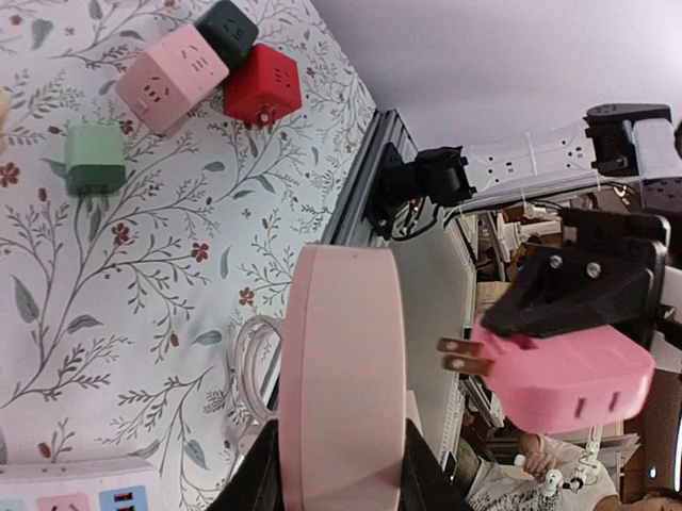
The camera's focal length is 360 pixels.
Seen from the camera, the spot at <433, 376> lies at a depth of 65.0 cm.
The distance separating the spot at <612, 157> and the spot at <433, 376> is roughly 49.0 cm.
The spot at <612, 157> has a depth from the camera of 38.2 cm.
